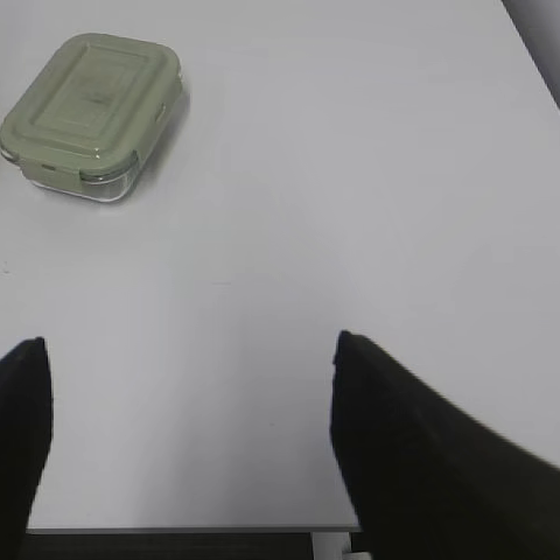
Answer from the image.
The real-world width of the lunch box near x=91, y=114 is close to 10.5 centimeters.
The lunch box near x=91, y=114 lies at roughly 40.3 centimeters from the camera.
